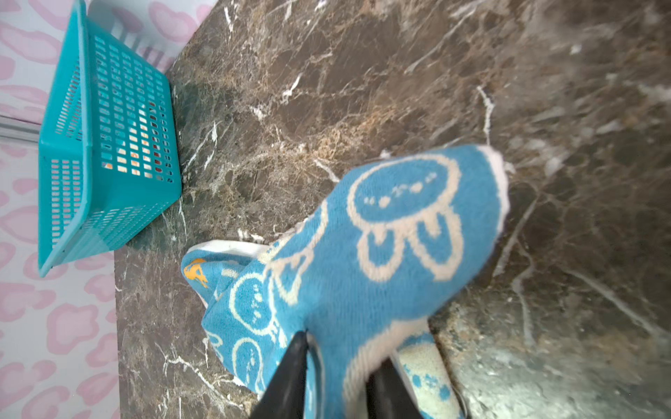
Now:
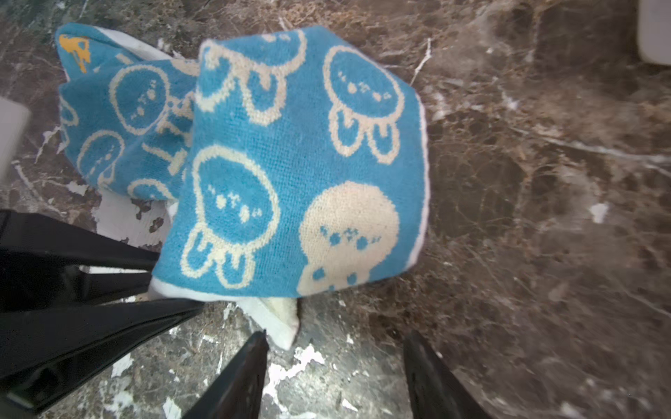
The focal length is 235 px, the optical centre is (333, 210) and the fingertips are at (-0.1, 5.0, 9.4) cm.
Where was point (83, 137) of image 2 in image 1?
[229, 351]
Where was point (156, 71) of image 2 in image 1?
[253, 277]
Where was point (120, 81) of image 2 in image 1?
[234, 300]
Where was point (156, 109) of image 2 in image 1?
[267, 308]
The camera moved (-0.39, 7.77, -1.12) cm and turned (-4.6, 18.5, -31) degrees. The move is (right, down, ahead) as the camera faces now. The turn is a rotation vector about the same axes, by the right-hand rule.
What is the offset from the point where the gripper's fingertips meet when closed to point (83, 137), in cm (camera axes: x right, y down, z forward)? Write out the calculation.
Same point in image 1: (229, 351)
Lens distortion: small, but non-square pixels can throw off triangulation
Depth ≈ 19.4 cm
Right of the camera ≈ -20.7 cm
Down from the camera ≈ -5.6 cm
Offset = (right, down, depth) − fingertips = (-20.7, -5.6, 19.4) − (-0.1, 5.0, 9.4) = (-20.6, -10.6, 10.0) cm
Would the fingertips close on that exact spot? no
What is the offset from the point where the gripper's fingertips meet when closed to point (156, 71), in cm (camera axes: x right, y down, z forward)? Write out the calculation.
Same point in image 1: (253, 277)
Lens distortion: small, but non-square pixels can throw off triangulation
Depth ≈ 18.2 cm
Right of the camera ≈ -13.8 cm
Down from the camera ≈ -10.1 cm
Offset = (right, down, depth) − fingertips = (-13.8, -10.1, 18.2) − (-0.1, 5.0, 9.4) = (-13.7, -15.1, 8.8) cm
Would the fingertips close on that exact spot? no
